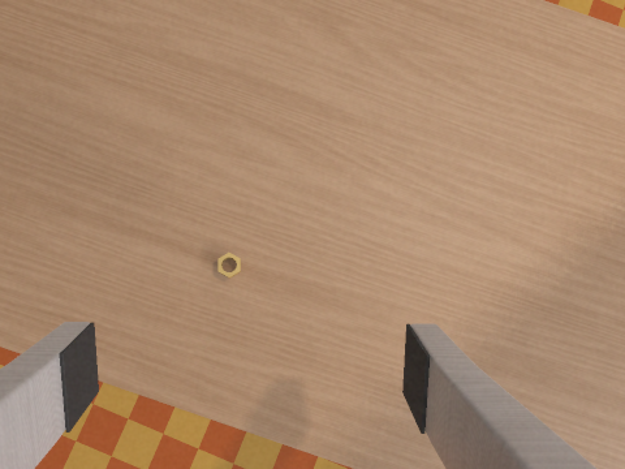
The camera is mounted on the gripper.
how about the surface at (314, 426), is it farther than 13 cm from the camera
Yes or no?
yes
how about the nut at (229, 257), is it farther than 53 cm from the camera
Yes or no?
no
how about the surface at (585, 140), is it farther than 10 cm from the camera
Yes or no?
yes
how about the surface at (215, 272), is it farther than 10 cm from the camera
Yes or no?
yes
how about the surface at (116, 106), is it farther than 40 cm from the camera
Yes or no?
no
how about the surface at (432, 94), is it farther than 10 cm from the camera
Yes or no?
yes
